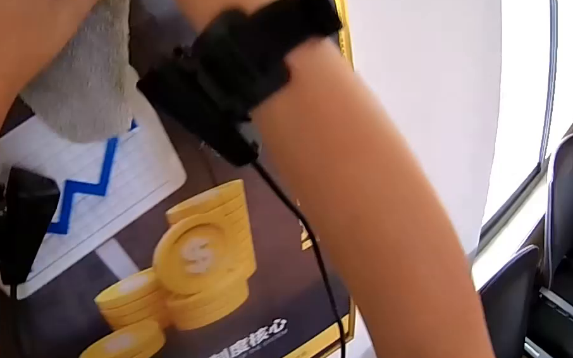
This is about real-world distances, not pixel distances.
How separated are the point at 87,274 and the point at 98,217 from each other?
51 mm

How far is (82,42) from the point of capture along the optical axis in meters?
0.19

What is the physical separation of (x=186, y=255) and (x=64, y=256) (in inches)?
4.14

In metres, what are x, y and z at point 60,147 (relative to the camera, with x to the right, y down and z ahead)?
(-0.149, -0.021, 0.227)

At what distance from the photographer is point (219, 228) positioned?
13.12 inches

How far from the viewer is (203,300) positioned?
0.35 metres

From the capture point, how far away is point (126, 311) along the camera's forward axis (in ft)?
0.99

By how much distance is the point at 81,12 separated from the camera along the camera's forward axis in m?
0.17

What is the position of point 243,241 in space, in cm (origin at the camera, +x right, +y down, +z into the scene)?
(-3.9, 5.7, 35.2)

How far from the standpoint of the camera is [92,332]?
0.953 feet

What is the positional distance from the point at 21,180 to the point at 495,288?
0.78 metres

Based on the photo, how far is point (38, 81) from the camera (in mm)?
188

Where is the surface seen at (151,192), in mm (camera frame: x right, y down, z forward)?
(-101, 11, 282)

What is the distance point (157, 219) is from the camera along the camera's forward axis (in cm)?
29.7

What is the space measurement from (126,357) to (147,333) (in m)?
0.03

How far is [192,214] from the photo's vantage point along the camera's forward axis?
0.31 meters
